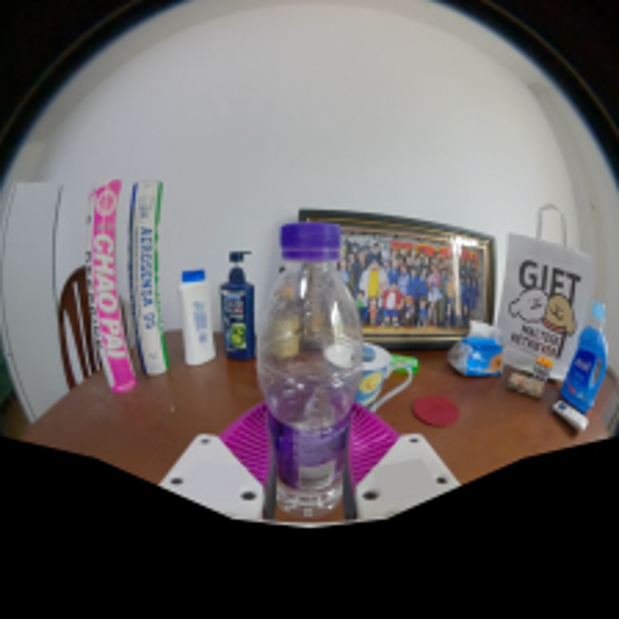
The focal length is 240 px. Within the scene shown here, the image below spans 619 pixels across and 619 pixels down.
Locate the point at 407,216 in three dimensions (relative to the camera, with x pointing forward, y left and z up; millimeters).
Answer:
(619, -277, 261)

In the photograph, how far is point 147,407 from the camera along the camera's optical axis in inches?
12.05

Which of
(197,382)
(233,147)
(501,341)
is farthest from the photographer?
(233,147)

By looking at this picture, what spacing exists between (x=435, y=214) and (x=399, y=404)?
1.821ft

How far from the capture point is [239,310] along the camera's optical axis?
48.9 cm

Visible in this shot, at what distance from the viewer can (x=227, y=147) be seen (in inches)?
22.00

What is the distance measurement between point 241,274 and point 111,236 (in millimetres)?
285

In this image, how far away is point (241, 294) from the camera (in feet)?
1.579

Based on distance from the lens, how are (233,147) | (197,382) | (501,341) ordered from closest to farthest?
1. (197,382)
2. (501,341)
3. (233,147)

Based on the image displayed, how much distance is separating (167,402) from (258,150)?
65.6cm

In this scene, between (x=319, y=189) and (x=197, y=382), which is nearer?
(x=197, y=382)

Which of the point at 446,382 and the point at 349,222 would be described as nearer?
the point at 446,382

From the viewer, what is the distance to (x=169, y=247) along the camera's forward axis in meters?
0.621

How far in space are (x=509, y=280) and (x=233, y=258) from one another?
0.684 metres

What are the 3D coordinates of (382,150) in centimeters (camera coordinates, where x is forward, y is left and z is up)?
(57.1, -20.9, 46.0)

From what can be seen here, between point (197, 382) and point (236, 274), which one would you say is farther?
point (236, 274)

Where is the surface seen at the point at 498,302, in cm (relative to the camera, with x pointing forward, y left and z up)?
(64.7, -65.2, 1.9)

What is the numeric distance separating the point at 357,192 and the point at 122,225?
76.4 cm

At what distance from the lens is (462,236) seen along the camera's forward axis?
571mm

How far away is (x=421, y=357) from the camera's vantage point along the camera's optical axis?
21.94 inches

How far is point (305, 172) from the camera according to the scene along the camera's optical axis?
0.588 meters

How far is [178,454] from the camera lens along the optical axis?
23.1cm

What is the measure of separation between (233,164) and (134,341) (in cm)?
64.3
